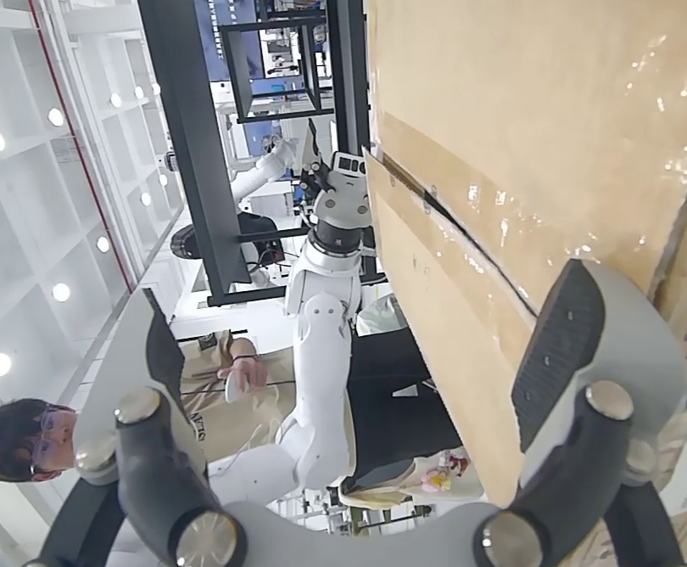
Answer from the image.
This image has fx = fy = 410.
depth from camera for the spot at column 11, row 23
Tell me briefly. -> Around 168.5 inches.
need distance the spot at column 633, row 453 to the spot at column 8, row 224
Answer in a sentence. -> I'd say 206.3 inches.
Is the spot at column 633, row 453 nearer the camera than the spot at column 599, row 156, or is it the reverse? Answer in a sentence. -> The spot at column 633, row 453 sits closer.
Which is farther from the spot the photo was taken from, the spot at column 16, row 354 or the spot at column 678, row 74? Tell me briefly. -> Probably the spot at column 16, row 354.
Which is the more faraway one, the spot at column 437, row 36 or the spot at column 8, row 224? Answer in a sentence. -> The spot at column 8, row 224 is farther.
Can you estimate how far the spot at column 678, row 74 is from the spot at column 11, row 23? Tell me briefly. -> About 245.9 inches, straight-line.
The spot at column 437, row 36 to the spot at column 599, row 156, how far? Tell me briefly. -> ~4.5 inches
